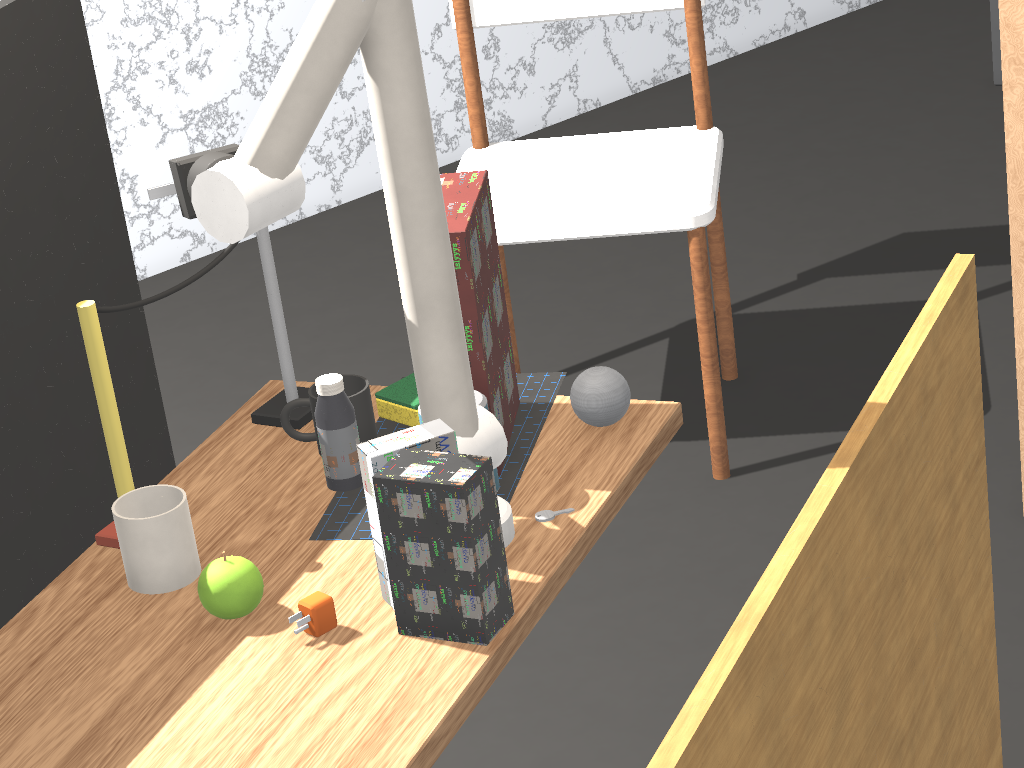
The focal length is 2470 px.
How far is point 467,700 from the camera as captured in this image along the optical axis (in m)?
2.296

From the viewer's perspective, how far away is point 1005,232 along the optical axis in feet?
15.613

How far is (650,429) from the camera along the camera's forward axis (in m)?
2.746

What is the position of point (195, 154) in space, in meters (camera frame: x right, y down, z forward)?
(-0.317, -0.230, 2.475)

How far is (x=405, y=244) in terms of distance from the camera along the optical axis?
7.866 ft

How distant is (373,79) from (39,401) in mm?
733

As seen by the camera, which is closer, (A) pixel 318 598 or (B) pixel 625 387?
(A) pixel 318 598

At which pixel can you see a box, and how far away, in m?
(444, 545), 2.327 m

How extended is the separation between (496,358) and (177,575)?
43.2 centimetres

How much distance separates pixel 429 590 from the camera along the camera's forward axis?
2.359 m

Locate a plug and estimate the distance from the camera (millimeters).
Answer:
(315, 614), 2401 millimeters

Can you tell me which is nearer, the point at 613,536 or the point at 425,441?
the point at 425,441

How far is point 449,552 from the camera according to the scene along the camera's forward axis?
2.328 meters

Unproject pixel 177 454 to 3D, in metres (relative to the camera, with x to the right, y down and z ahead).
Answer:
(-0.584, 0.123, 4.316)

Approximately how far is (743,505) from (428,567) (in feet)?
5.207

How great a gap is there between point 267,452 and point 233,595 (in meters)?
0.404

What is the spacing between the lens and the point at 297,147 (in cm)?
230.5

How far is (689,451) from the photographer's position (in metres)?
4.069

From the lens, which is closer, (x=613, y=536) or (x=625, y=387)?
(x=625, y=387)
